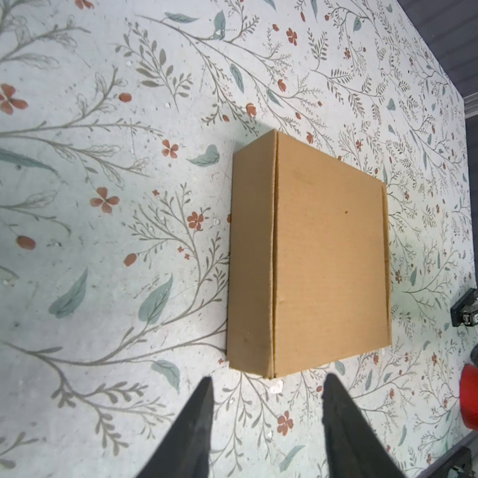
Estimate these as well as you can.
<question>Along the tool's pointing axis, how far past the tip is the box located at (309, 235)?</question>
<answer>111 mm.</answer>
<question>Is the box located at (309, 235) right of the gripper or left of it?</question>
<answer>Right.</answer>
